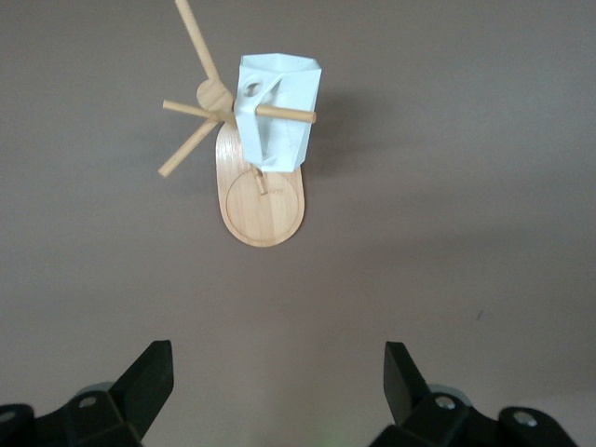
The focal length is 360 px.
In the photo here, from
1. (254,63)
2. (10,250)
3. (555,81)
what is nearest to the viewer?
(254,63)

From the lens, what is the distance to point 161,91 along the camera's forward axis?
0.57 meters

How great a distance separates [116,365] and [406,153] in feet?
2.05

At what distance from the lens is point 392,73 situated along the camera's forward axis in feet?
1.85

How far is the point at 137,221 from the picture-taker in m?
0.60

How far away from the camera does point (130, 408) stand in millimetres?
116

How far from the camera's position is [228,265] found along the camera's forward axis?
0.61m

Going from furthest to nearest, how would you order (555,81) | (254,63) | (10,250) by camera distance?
(10,250), (555,81), (254,63)

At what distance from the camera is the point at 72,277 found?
24.21 inches

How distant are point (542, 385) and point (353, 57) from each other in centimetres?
66.3

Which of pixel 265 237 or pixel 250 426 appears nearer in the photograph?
pixel 265 237

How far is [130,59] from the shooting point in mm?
562

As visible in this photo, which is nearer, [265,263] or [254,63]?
[254,63]

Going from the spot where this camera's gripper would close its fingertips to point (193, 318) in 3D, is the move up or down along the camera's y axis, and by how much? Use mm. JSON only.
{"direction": "down", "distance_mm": 97}

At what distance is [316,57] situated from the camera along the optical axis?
1.842ft

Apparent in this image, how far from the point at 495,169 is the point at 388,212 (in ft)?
0.62

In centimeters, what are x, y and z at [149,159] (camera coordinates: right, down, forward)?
(-24.7, -11.0, 58.5)

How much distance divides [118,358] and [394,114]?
634 mm

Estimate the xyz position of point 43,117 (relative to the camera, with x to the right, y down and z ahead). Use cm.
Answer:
(-41.3, -17.6, 57.4)

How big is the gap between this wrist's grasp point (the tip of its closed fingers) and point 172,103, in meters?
0.36

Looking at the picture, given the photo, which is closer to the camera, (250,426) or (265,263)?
(265,263)

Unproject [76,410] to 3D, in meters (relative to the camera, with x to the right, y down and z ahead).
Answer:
(-0.063, 0.051, 0.101)

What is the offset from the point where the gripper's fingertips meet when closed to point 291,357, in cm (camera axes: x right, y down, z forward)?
(-0.6, 16.7, 47.4)

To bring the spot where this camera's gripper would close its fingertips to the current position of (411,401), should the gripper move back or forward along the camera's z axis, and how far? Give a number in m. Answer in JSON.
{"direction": "back", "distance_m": 0.049}

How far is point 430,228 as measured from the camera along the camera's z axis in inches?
23.75

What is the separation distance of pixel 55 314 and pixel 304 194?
483 mm

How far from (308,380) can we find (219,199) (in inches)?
14.04
